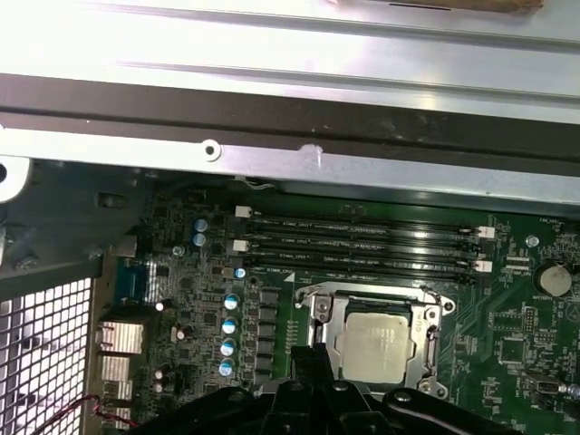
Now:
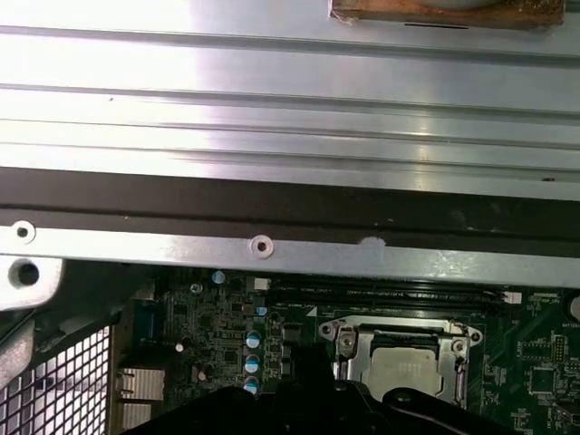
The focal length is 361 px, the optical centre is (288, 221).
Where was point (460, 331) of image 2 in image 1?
[433, 299]
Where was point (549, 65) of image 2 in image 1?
[529, 48]
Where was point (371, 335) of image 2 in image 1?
[345, 301]
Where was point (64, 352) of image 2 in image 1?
[43, 292]
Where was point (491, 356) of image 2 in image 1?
[463, 326]
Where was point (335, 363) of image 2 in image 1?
[311, 327]
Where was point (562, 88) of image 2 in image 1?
[541, 70]
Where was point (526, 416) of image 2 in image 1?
[495, 385]
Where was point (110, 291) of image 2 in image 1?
[86, 230]
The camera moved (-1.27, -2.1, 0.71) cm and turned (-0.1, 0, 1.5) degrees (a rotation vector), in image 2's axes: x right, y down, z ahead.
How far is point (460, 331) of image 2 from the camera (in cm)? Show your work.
Same point in image 1: (433, 299)
Lens distortion: small
With the camera's turn undone = (433, 299) rotated by (0.1, 0, -1.5) degrees = (435, 295)
Disparity in y = 295 − 331 = -36 px
Pixels from centre = 295 − 221 = 74 px
Depth = (focal length × move down − pixels from centre × move ahead) / disparity = (361 × (-2.1) − 74 × 0.71) / (-36) = (-758.1 − 52.54) / (-36) = -810.64 / (-36) = 22.5 cm
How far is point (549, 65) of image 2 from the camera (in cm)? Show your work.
Same point in image 1: (529, 48)
Lens distortion: small
With the camera's turn undone = (529, 48) rotated by (0.1, 0, -1.5) degrees = (525, 41)
Disparity in x = 525 − 549 = -24 px
Pixels from centre = 525 − 288 = 237 px
Depth = (focal length × move right − pixels from centre × move ahead) / disparity = (361 × (-1.27) − 237 × 0.71) / (-24) = (-458.47 − 168.27) / (-24) = -626.74 / (-24) = 26.1 cm
